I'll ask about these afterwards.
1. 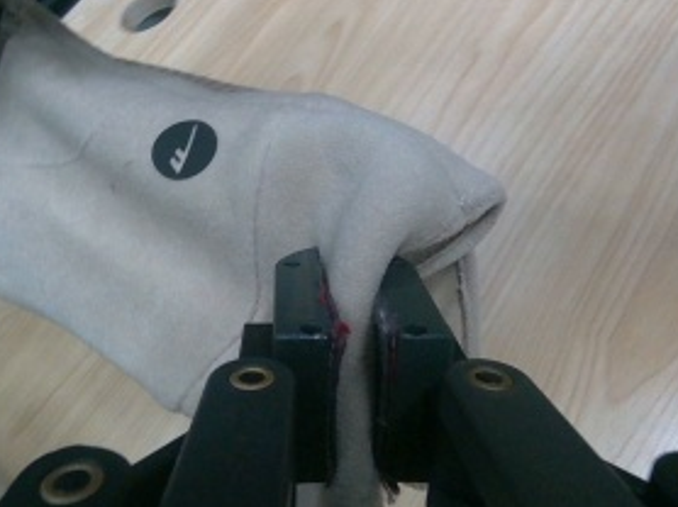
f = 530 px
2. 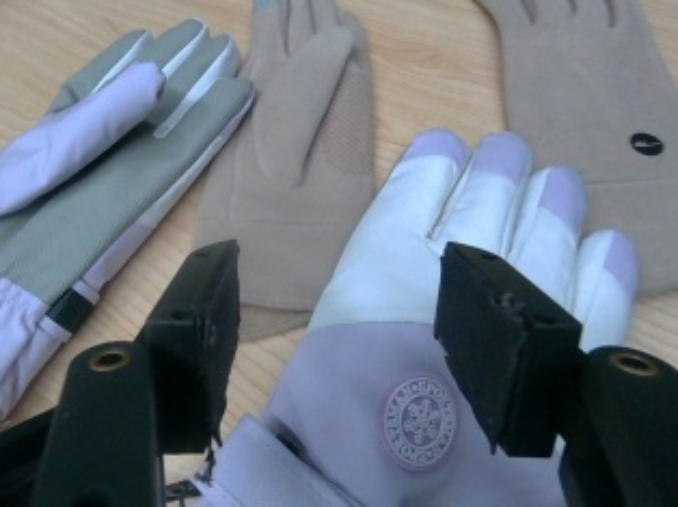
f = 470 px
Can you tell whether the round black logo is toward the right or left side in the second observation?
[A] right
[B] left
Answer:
A
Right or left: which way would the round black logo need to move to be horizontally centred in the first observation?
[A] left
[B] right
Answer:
B
